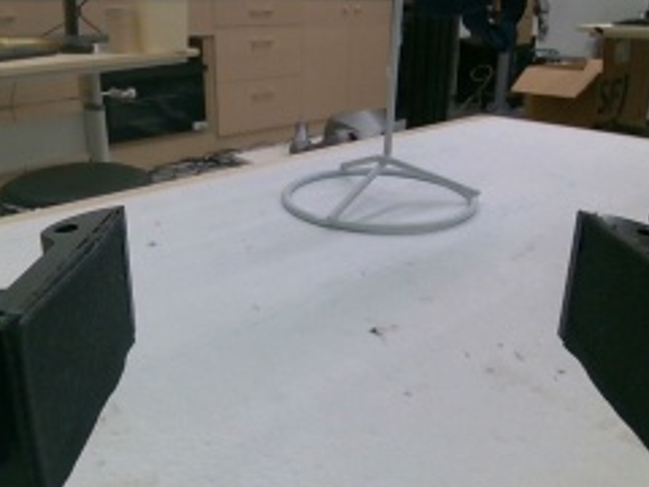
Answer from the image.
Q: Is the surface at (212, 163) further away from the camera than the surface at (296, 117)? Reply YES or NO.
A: NO
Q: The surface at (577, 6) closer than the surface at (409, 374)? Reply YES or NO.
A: NO
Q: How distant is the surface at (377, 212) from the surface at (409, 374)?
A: Straight-line distance, the surface at (409, 374) to the surface at (377, 212): 0.6 feet.
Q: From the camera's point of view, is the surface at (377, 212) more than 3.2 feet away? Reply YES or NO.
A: NO
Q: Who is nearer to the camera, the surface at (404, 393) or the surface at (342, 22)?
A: Checking the surface at (404, 393) against the surface at (342, 22), the one with less depth is the surface at (404, 393).
